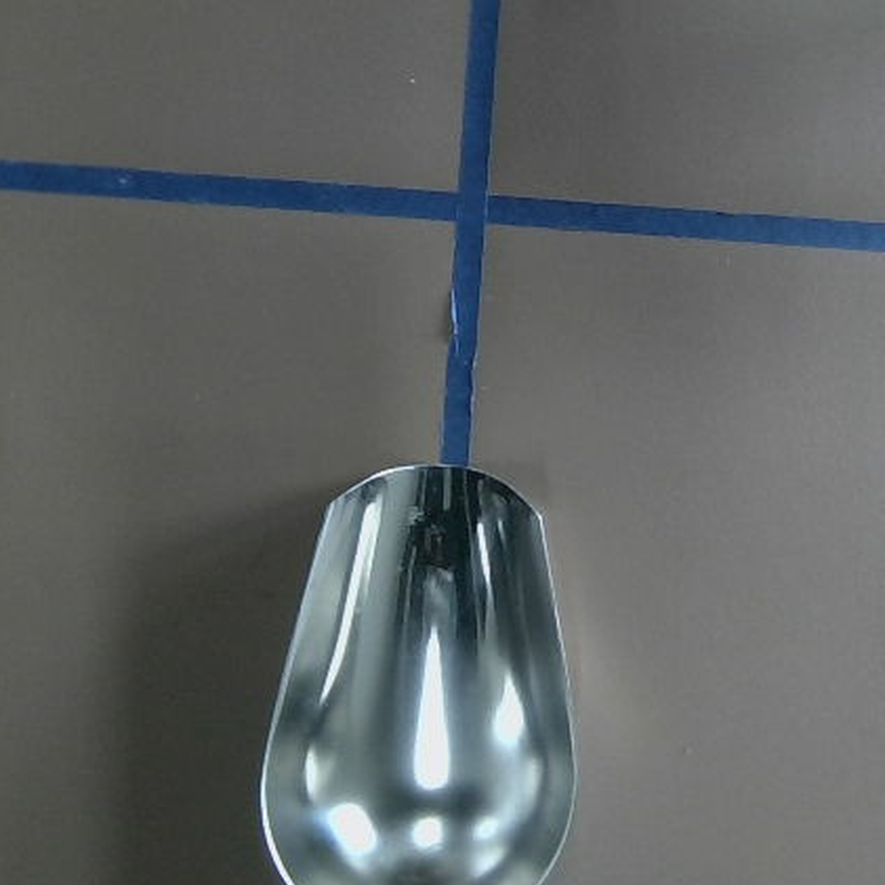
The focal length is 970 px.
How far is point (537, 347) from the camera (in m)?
0.34
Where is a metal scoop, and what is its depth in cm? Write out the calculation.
Pixel: (417, 785)
Edges: (275, 707), (567, 698)
Size in pixels = sqrt((567 - 275)^2 + (707 - 698)^2) = 292 px
Physical size: about 9.3 cm
Distance = focal length * physical size / size in pixels = 970 * 9.3 / 292 = 30.9 cm
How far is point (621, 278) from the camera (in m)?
0.34
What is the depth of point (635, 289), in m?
0.34
